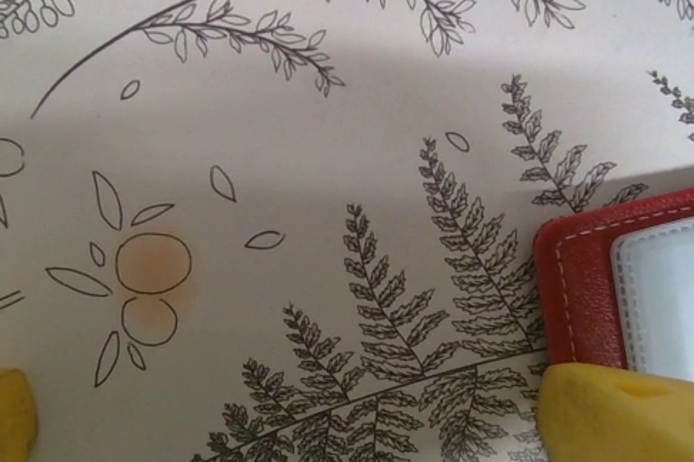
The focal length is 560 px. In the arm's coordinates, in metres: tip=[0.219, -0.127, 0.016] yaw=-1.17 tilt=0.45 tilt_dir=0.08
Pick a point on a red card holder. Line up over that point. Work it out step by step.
Red card holder: at (573, 243)
Spot straight below the gripper: (300, 373)
Offset right in the image ~ 0.048 m
Offset up in the image ~ 0.023 m
Image right, in the arm's axes = (cos(yaw), sin(yaw)) = (cos(-1.17), sin(-1.17)) = (0.390, -0.921)
Image up, in the arm's axes = (-sin(yaw), cos(yaw)) = (0.921, 0.390)
Move = offset right * image right + offset up * image up = 0.048 * (0.390, -0.921) + 0.023 * (0.921, 0.390) = (0.040, -0.035) m
New position = tip + move = (0.219, -0.127) + (0.040, -0.035) = (0.259, -0.162) m
Length of the move = sqrt(0.040**2 + (-0.035)**2) = 0.053 m
Lined up before moving (within 0.02 m)? 0.053 >= 0.02, so no
